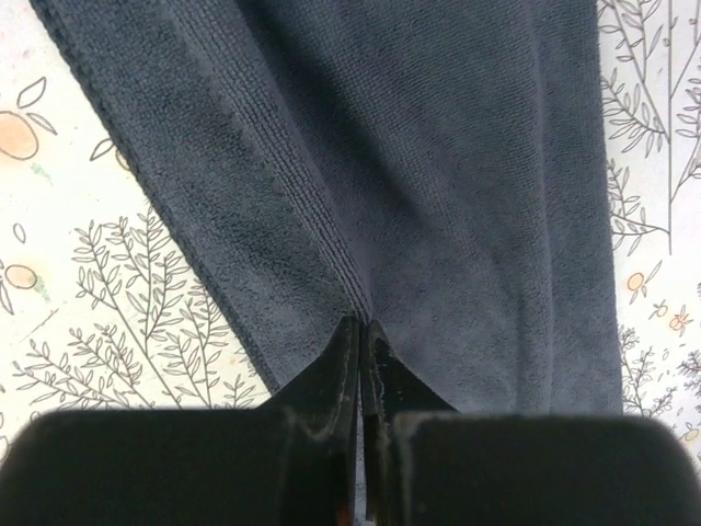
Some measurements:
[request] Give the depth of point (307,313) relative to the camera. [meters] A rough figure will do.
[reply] 0.16 m
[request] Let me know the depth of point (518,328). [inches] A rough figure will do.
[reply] 7 in
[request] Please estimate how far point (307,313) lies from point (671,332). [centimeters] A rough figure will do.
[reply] 19 cm
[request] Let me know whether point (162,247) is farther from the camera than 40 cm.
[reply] no
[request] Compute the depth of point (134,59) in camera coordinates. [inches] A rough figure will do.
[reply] 5 in
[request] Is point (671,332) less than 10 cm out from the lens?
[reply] no
